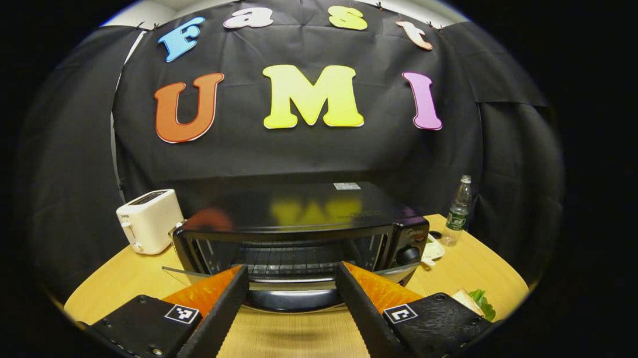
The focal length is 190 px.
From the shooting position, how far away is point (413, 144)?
652 mm

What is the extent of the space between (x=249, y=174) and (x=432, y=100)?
819mm

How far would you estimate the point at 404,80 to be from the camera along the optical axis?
61.0 cm

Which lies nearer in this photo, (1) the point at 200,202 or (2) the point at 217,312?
(2) the point at 217,312

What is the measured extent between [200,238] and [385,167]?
0.622 m

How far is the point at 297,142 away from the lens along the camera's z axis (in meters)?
0.585

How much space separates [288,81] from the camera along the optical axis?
21.94 inches

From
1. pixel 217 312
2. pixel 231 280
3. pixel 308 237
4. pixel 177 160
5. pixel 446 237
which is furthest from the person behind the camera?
pixel 177 160

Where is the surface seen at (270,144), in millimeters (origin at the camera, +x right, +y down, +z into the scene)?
(-151, -128, 572)

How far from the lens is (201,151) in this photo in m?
0.531

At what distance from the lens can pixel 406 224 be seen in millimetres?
201

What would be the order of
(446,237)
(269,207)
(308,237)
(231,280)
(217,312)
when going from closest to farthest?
(217,312) → (231,280) → (308,237) → (269,207) → (446,237)

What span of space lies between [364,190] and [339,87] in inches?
18.20

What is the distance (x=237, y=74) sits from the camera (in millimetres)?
526

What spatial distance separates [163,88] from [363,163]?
85.7 cm

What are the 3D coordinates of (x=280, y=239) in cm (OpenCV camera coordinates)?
(-4.2, 7.6, 19.0)

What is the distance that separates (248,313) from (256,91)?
0.695m

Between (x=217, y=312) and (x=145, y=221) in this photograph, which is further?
(x=145, y=221)

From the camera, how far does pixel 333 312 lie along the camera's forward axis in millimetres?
244

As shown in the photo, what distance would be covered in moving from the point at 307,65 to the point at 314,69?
2.9 cm

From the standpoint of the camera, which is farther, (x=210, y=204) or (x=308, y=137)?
(x=308, y=137)

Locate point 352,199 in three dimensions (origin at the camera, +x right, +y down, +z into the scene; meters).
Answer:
(0.054, 0.036, 0.294)

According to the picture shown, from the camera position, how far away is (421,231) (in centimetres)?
20.6
